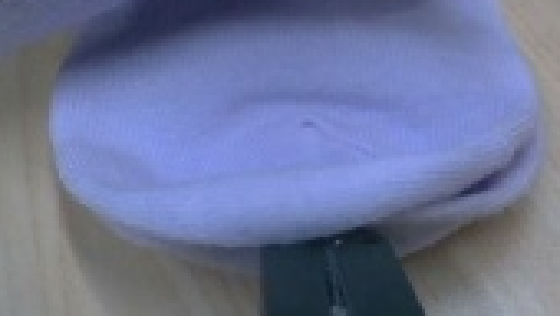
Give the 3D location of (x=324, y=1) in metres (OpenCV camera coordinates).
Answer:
(0.007, -0.024, 0.113)

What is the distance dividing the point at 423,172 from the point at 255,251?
24 mm

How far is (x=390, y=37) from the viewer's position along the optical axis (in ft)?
0.36

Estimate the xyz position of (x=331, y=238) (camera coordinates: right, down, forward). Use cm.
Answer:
(0.6, 1.0, 8.8)

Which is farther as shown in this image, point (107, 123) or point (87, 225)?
point (87, 225)

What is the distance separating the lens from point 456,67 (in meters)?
0.10

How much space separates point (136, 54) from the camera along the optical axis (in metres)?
0.11

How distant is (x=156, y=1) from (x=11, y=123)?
0.05m

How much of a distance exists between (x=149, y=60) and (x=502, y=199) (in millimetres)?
57

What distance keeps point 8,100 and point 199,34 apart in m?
0.06

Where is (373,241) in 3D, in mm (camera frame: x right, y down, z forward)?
(11, 10, 87)

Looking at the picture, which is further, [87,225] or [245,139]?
[87,225]

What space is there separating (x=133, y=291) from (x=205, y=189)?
3.7 cm

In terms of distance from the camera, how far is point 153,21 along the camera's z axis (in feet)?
0.38

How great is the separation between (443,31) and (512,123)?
0.02 meters

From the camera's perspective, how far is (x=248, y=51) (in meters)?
0.11

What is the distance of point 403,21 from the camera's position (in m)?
0.11

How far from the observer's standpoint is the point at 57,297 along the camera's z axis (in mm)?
120

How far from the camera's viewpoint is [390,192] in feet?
0.29

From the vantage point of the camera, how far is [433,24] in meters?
0.11
